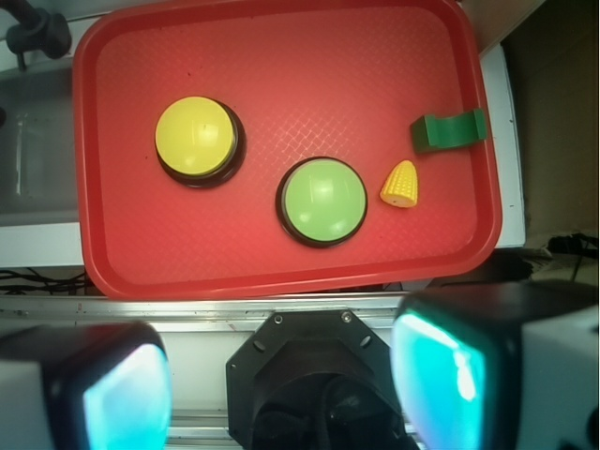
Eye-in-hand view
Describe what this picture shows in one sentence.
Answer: A red tray holds a yellow button, a green button, a toy piece of corn and a green block, with parts of a robot gripper visible below.
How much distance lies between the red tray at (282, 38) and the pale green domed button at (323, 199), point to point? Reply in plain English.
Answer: It's about 7.0 inches.
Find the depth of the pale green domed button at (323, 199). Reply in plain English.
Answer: Close to 10.7 inches.
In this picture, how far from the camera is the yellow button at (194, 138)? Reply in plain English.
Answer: Roughly 10.6 inches from the viewpoint.
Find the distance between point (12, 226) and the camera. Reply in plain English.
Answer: Depth: 11.8 inches.
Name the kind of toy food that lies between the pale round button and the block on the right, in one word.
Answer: Corn
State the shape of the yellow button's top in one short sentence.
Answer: It is round.
